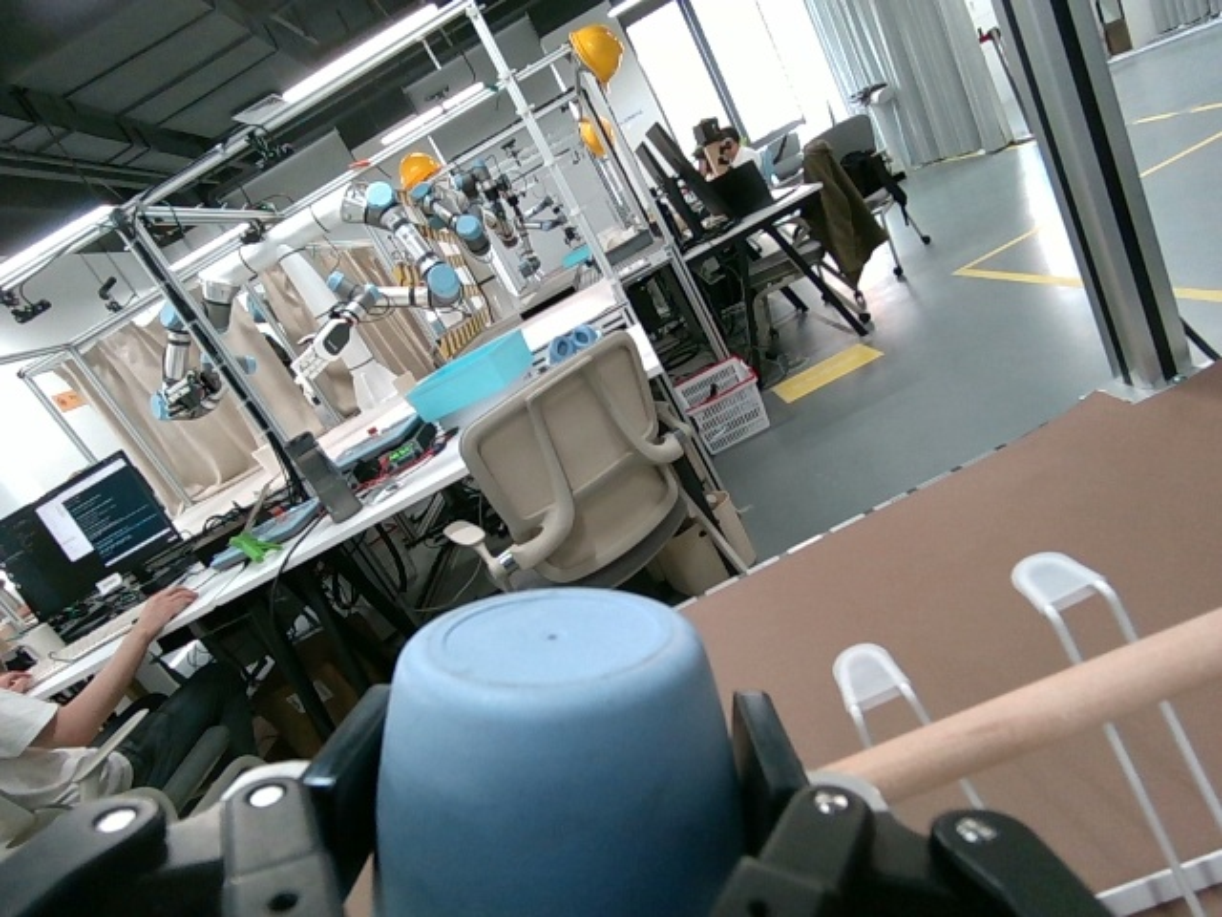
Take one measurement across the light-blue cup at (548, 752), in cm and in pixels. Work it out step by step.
Real size ≈ 5.6 cm
Edges: (382, 752), (730, 752)
Size in the image = 730 - 382 = 348 px
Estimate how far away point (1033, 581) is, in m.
0.228
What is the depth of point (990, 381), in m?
2.426
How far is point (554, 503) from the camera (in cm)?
148.7
